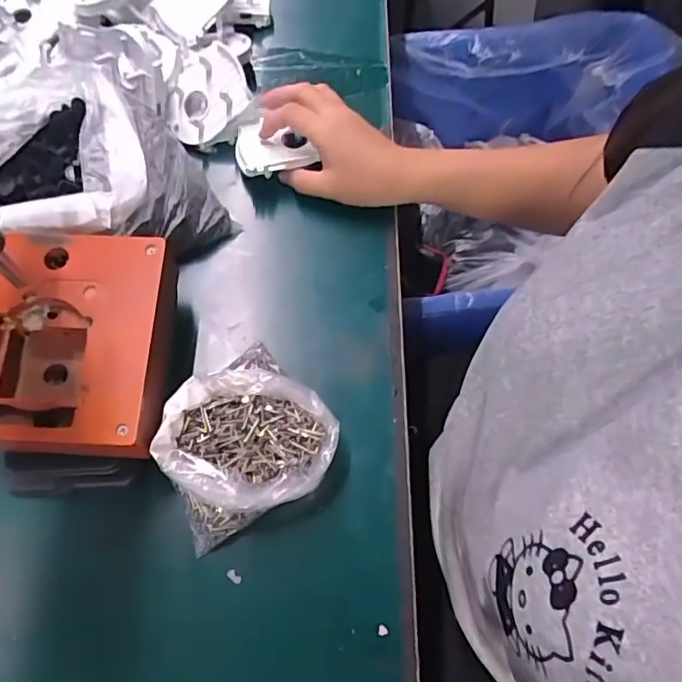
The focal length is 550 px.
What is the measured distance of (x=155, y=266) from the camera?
38.4 cm

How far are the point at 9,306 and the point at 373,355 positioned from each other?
26.4cm

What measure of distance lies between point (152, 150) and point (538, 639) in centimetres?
43.3

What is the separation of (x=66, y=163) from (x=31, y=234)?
0.115 metres

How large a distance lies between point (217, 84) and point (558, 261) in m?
0.338

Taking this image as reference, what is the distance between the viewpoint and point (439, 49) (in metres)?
0.761

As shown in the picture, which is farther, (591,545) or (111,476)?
(111,476)

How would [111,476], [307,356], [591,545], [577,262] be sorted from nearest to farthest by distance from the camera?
[591,545], [577,262], [111,476], [307,356]

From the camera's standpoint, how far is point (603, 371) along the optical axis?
0.283 meters

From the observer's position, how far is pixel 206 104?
0.505 metres

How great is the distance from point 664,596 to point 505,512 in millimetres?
110

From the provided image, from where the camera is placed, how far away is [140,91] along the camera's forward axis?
47.7cm

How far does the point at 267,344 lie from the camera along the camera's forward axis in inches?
17.03

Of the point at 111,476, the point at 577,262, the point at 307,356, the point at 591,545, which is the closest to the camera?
the point at 591,545

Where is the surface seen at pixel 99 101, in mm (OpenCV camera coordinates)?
(-200, -196, 458)

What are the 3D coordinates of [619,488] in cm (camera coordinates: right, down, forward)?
(12.6, 6.8, 25.7)

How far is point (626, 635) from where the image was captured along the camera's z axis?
0.718 feet

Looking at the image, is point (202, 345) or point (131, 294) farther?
point (202, 345)

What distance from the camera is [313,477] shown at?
363mm

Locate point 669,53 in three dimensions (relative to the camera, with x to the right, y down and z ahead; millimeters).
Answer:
(383, -334, 724)

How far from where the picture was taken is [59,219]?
0.395 metres

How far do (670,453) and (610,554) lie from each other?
5.0 cm

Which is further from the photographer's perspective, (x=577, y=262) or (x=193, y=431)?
(x=193, y=431)
